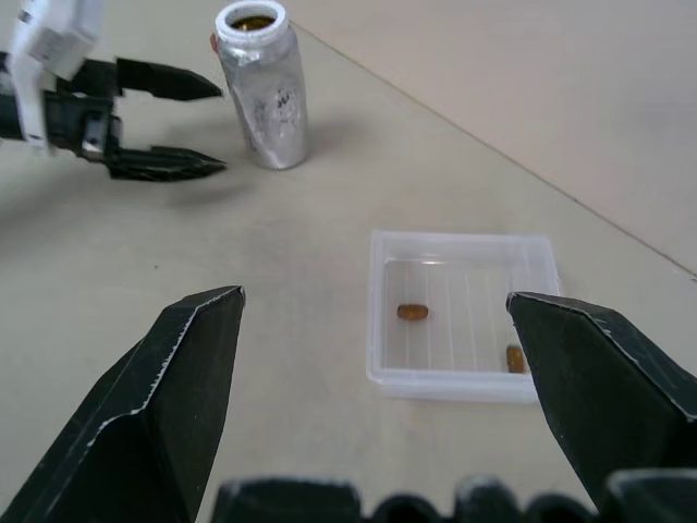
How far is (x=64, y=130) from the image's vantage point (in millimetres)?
266

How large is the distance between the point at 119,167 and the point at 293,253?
0.459 ft

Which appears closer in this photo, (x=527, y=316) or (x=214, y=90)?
(x=527, y=316)

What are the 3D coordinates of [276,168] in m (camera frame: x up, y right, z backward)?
(0.073, -0.050, -0.333)

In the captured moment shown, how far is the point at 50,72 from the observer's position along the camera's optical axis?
25.1 centimetres

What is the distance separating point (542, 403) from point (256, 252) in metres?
0.231

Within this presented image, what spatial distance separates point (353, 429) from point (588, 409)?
171 mm

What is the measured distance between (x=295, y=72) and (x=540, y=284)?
0.214 m

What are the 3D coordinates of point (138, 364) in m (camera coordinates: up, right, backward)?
(-0.015, -0.030, -0.064)

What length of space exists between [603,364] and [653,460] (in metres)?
0.015

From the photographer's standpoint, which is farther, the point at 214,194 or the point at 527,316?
the point at 214,194

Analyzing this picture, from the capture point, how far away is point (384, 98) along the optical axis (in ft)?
1.262

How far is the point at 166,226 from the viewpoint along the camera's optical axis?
1.004 feet

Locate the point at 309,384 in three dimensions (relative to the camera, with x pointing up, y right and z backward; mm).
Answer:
(-69, -17, -242)

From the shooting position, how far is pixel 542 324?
8.8cm

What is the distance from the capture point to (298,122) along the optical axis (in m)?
0.318

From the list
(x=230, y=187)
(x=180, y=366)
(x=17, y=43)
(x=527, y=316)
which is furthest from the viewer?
(x=230, y=187)

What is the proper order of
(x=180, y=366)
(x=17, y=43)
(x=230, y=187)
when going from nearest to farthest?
(x=180, y=366) < (x=17, y=43) < (x=230, y=187)

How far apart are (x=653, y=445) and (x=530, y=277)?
0.750 ft

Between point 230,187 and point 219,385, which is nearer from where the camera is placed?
point 219,385

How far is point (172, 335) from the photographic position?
2.72 inches

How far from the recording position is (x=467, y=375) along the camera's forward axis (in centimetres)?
23.5

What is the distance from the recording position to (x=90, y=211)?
1.025 ft
